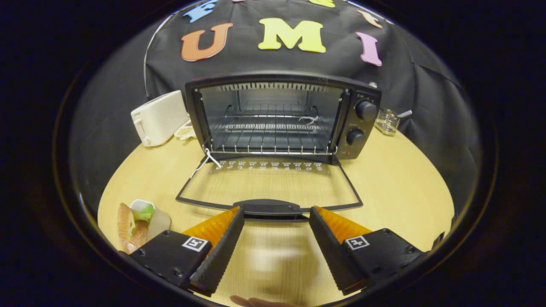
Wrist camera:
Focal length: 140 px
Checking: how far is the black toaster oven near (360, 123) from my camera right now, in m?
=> about 0.204 m
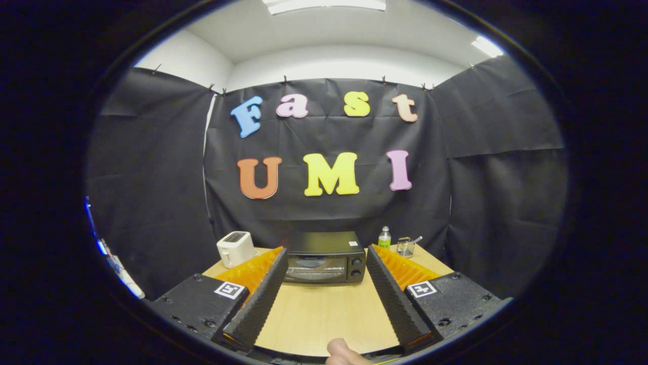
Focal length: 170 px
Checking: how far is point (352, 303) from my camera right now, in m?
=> about 0.432 m
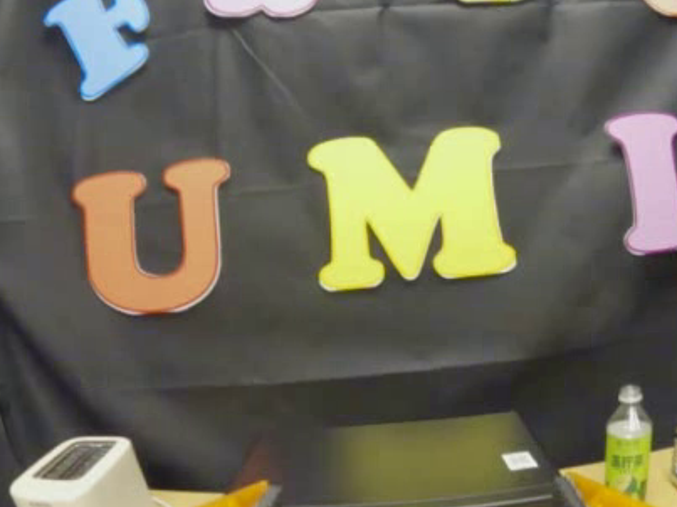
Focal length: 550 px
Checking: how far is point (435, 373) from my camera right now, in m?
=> about 0.898 m
